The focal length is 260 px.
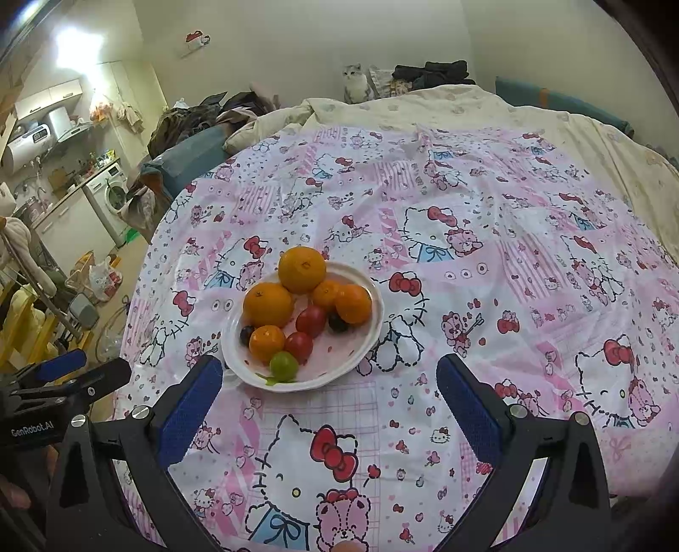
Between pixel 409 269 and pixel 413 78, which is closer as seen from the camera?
pixel 409 269

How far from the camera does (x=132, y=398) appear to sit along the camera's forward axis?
0.25 m

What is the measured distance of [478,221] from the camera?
1.146 feet

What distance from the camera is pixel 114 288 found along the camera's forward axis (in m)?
1.47

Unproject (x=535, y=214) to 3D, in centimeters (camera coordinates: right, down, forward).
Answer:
(34.5, -11.4, 32.7)

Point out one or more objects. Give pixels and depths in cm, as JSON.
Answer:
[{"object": "cream duvet", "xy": [446, 111], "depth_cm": 88.1}, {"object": "white plate", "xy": [361, 347], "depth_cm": 25.9}, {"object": "cat", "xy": [355, 85], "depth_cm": 107.5}]

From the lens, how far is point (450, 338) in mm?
260

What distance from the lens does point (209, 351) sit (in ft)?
1.02

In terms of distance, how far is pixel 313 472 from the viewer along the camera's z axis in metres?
0.19

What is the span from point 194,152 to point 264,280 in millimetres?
513

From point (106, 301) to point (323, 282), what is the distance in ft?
6.54

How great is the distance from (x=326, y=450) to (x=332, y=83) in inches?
64.59

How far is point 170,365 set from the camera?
0.950 feet

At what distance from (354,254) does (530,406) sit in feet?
1.00

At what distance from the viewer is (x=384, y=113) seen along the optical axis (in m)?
0.98

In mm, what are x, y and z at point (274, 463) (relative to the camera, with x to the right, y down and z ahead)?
(-52, 172, 202)

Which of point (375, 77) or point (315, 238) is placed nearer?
point (315, 238)

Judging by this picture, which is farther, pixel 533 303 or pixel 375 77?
pixel 375 77
